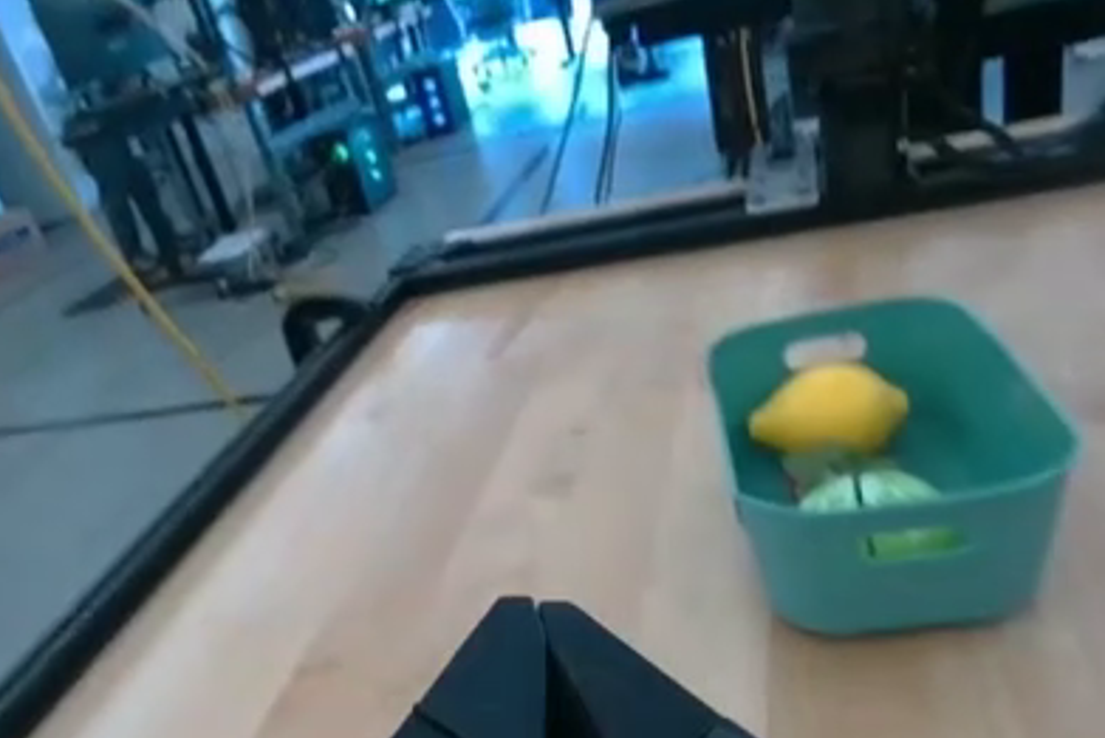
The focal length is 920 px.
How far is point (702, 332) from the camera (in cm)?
55.2
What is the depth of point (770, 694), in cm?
30.0
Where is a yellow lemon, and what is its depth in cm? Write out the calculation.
Pixel: (835, 408)
Edge pixels: (762, 405), (906, 410)
Span in the image = sqrt((906 - 762)^2 + (410 - 405)^2) = 144 px
Physical span: about 5.6 cm
Depth = focal length * physical span / span in the image = 920 * 5.6 / 144 = 35.8 cm
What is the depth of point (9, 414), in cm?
348.7
